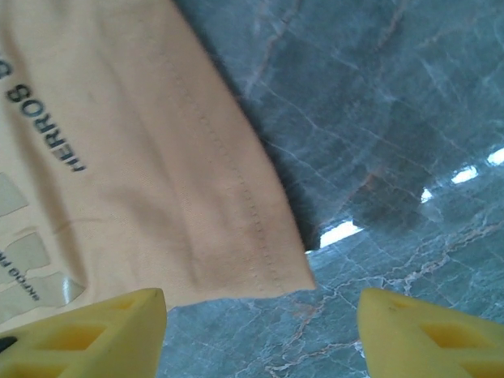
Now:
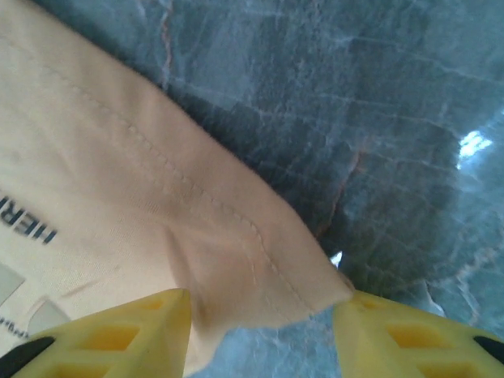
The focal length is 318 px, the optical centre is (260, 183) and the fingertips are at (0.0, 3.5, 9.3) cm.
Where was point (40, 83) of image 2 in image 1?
[147, 56]
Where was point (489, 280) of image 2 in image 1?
[425, 285]
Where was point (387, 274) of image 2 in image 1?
[359, 267]
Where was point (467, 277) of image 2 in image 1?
[412, 281]
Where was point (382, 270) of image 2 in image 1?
[356, 263]
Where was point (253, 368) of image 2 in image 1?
[220, 326]
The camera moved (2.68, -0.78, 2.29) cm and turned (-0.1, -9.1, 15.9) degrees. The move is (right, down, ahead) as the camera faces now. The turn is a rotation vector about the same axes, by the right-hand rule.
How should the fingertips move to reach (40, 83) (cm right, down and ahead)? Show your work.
In image 1: (147, 56)
Lens distortion: small
With the camera's turn undone = (147, 56) rotated by (0.1, 9.1, -15.9) degrees = (172, 89)
Shift in x = 172 - 40 = 132 px
Pixels from centre = 172 - 260 = -88 px
Depth = (focal length × move right - pixels from centre × move ahead) / shift = (318 × 2.68 - (-88) × 2.29) / 132 = (852.24 - (-201.52)) / 132 = 1053.76 / 132 = 8.0 cm
Right of the camera = (x - centre x) × depth / focal length = (40 - 260) × 8.0 / 318 = -5.5 cm
Down from the camera = (y - centre y) × depth / focal length = (83 - 183) × 8.0 / 318 = -2.5 cm
Offset = (right, down, depth) - fingertips = (-5.5, -2.5, 8.0) - (0.0, 3.5, 9.3) = (-5.5, -6.0, -1.3) cm
Between the fingers? no
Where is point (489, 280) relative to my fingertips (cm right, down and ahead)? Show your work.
In image 1: (425, 285)
Lens distortion: small
With the camera's turn undone = (425, 285) rotated by (0.1, 9.1, -15.9) degrees = (520, 234)
Shift in y = 234 - 280 = -46 px
Pixels from centre = 234 - 183 = 51 px
Depth = (focal length × move down - pixels from centre × move ahead) / shift = (318 × (-0.78) - 51 × 2.29) / (-46) = (-248.04 - 116.79) / (-46) = -364.83 / (-46) = 7.9 cm
Right of the camera = (x - centre x) × depth / focal length = (489 - 260) × 7.9 / 318 = 5.7 cm
Down from the camera = (y - centre y) × depth / focal length = (280 - 183) × 7.9 / 318 = 2.4 cm
Offset = (right, down, depth) - fingertips = (5.7, 2.4, 7.9) - (0.0, 3.5, 9.3) = (5.7, -1.1, -1.4) cm
Between the fingers? no
